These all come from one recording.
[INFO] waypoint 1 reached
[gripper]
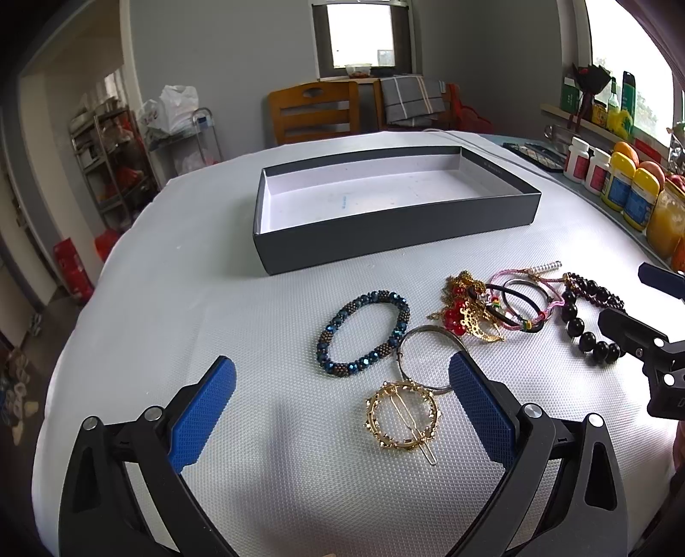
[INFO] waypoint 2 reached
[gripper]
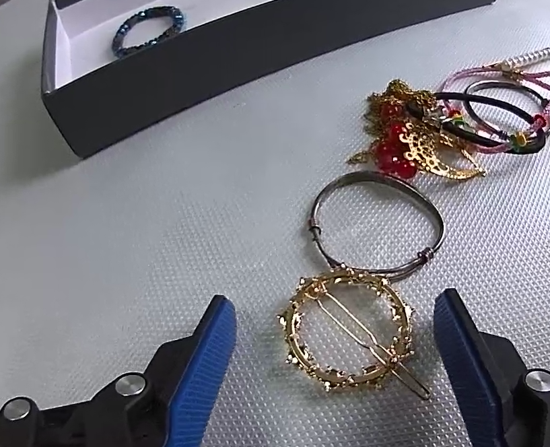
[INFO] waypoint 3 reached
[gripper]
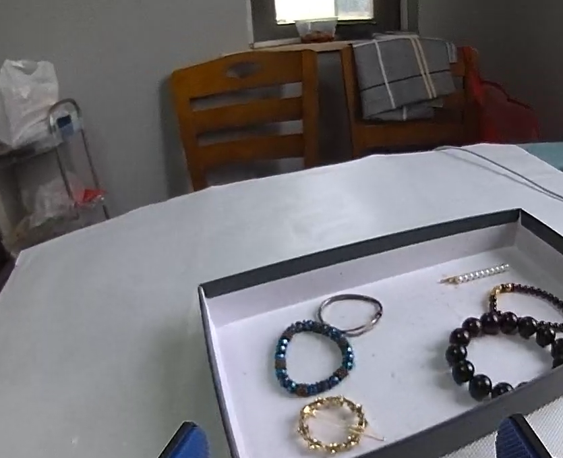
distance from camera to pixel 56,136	0.955 meters.
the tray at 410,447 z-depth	0.166 meters.
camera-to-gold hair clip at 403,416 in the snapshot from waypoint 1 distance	0.124 meters.
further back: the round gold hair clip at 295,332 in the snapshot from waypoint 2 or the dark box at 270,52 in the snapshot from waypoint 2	The dark box.
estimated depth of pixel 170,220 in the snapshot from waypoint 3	0.504 meters.
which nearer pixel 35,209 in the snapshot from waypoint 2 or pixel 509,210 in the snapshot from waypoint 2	Pixel 509,210 in the snapshot from waypoint 2.
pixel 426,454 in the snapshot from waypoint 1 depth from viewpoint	0.107 meters.
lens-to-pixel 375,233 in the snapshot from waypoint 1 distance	0.208 meters.
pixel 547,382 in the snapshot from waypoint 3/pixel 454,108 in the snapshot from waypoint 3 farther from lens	Pixel 454,108 in the snapshot from waypoint 3.
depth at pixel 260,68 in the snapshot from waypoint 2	0.201 meters.
